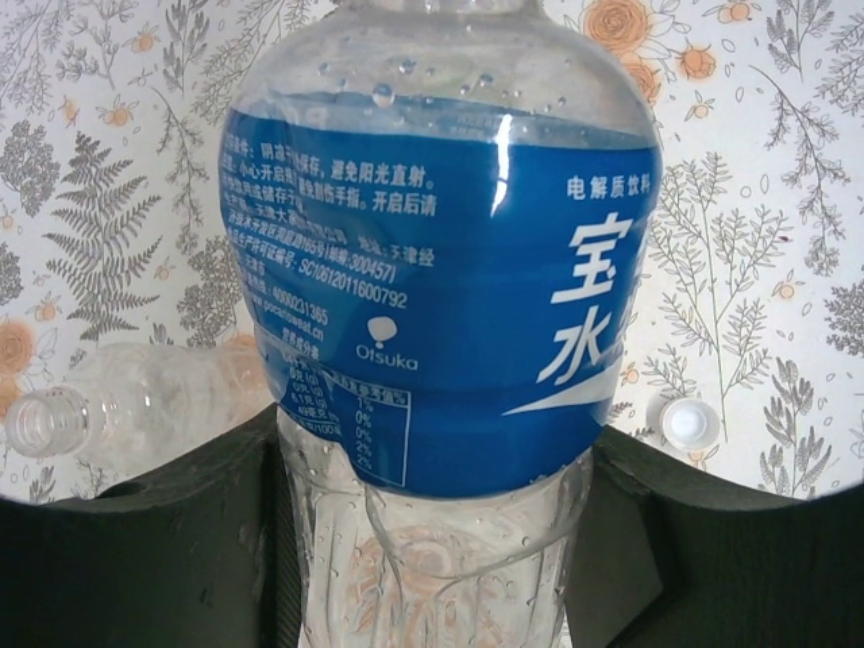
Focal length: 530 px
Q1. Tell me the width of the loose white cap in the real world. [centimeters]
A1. 3.4

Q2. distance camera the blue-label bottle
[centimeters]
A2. 5.5

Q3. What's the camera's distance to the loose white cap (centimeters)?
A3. 30.8

